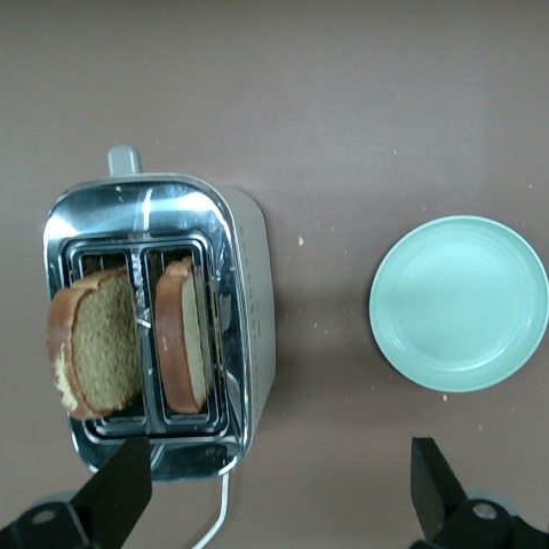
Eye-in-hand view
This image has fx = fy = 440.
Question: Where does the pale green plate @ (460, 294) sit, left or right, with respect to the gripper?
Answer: Right

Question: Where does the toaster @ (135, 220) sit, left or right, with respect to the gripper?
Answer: Left

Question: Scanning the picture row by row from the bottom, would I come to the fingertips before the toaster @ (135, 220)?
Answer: Yes

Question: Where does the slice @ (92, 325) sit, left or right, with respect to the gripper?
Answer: Left

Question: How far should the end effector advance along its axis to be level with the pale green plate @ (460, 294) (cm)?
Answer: 34.5 centimeters

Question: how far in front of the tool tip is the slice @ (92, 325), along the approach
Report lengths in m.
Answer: 0.154 meters

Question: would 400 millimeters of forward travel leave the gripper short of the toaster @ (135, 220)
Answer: No

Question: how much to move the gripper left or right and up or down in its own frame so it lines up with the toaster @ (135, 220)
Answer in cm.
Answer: Left by 12.0 centimeters; up by 9.1 centimeters

